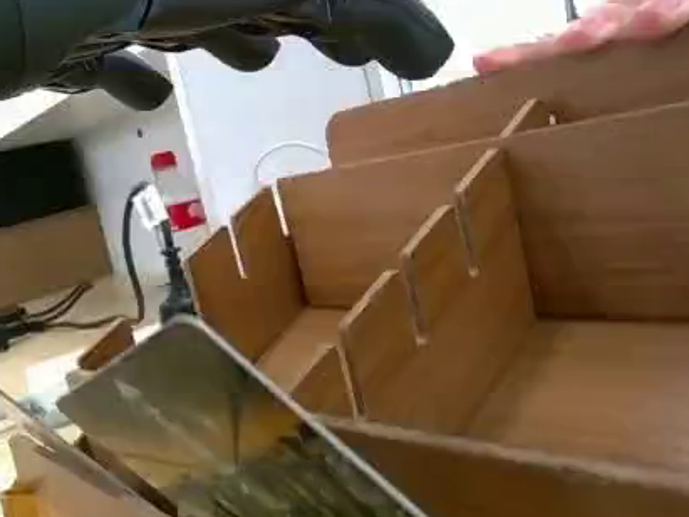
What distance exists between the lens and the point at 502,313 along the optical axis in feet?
0.646

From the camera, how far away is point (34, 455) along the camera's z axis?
0.187 m

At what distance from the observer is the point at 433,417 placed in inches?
7.04

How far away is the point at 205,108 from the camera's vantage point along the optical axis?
1.701 ft

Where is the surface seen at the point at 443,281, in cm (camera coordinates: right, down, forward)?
(2.4, 0.6, 18.3)

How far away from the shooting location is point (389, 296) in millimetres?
173

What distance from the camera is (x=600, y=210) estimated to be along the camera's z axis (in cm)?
18.6

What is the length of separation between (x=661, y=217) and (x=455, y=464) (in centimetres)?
9.3

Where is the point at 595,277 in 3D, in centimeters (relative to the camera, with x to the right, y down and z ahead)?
(6.3, 0.5, 19.3)

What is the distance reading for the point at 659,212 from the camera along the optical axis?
17.7 cm

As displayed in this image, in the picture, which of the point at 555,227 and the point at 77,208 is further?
the point at 77,208

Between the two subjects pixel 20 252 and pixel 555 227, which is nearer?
pixel 555 227

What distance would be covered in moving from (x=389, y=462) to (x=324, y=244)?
141mm

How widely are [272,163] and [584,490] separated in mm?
467

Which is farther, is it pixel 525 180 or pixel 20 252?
pixel 20 252

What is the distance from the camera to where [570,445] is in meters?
0.160

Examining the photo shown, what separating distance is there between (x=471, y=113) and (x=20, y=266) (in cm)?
92.6
